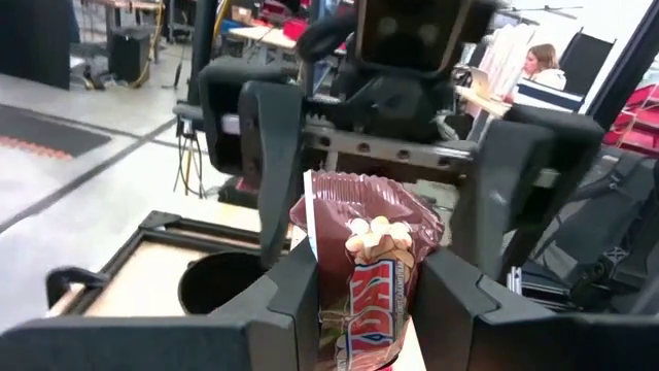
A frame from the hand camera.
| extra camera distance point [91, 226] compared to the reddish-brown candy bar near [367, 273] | 1.8 m |
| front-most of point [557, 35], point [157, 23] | point [557, 35] |
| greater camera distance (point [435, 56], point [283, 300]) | point [435, 56] |
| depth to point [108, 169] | 2.4 m |
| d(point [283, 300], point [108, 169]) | 2.8 m |
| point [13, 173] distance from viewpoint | 2.1 m |
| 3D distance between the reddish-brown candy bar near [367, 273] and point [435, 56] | 0.1 m |
